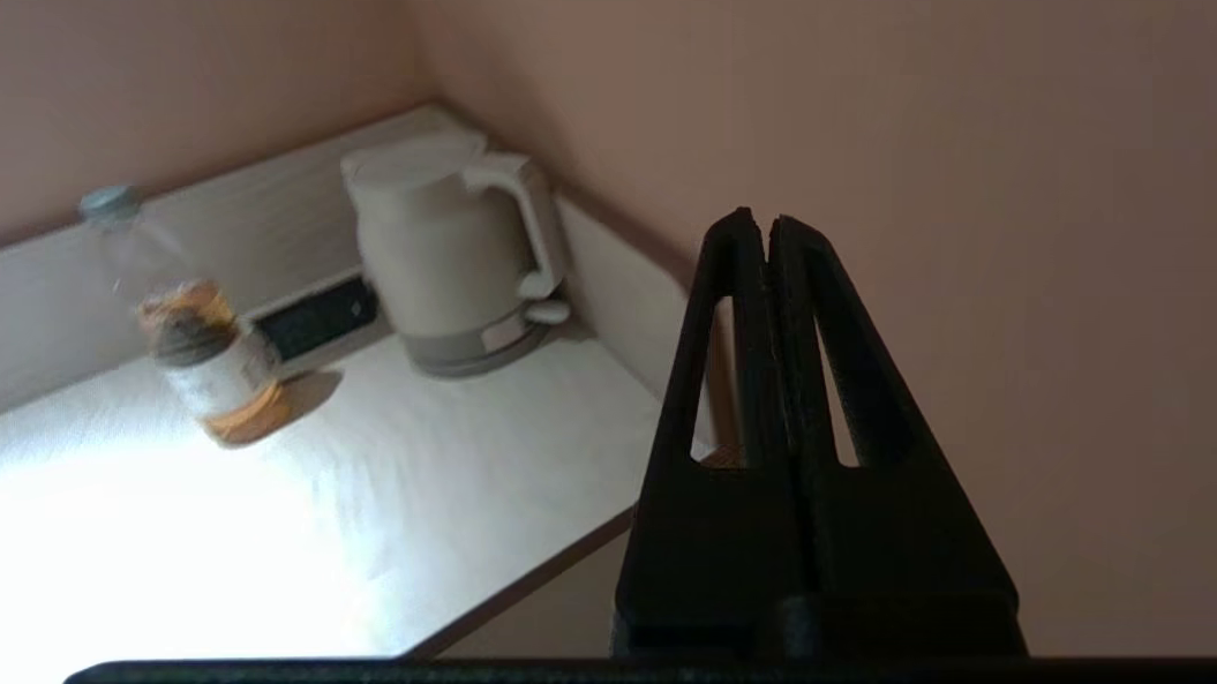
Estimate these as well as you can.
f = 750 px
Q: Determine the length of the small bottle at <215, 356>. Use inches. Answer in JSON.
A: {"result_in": 9.1}
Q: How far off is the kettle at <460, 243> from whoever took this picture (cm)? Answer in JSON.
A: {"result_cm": 60.7}
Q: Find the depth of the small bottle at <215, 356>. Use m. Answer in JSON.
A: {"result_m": 0.589}
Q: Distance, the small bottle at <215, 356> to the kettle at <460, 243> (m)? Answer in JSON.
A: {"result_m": 0.213}
